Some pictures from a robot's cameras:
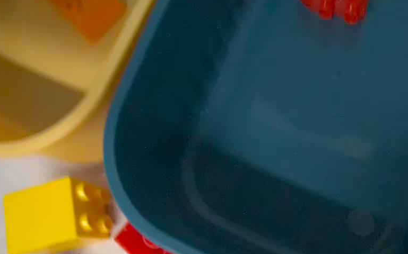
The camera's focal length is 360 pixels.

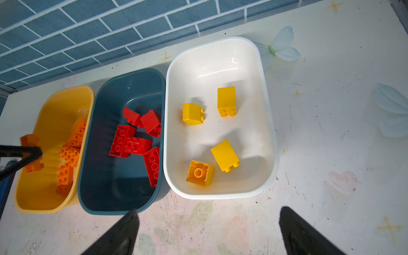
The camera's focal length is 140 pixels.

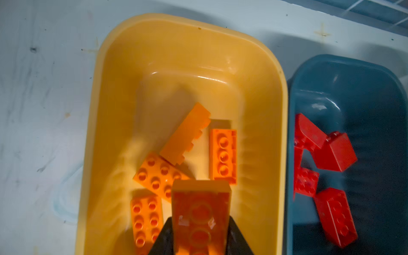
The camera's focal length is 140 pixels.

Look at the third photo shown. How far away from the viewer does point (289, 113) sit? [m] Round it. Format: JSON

{"estimate_m": 0.15}

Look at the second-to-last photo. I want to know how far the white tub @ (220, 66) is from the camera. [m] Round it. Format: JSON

{"estimate_m": 0.30}

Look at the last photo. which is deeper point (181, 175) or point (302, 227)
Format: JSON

{"estimate": "point (302, 227)"}

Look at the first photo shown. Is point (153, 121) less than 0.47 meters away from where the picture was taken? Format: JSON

{"estimate": true}

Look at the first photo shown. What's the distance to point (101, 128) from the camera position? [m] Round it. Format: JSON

{"estimate_m": 0.20}

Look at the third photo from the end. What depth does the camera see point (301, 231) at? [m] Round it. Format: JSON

{"estimate_m": 0.19}

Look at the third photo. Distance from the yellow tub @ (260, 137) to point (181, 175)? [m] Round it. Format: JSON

{"estimate_m": 0.10}

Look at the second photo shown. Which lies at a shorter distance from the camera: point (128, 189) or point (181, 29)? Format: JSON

{"estimate": "point (128, 189)"}

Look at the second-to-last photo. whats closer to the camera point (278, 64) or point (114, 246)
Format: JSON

{"estimate": "point (114, 246)"}

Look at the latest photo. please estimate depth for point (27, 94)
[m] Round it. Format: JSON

{"estimate_m": 0.15}

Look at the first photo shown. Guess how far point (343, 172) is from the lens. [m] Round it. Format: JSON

{"estimate_m": 0.20}

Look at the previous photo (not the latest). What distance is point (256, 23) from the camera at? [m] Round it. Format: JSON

{"estimate_m": 0.33}

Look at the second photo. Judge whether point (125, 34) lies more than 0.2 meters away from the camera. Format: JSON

{"estimate": true}

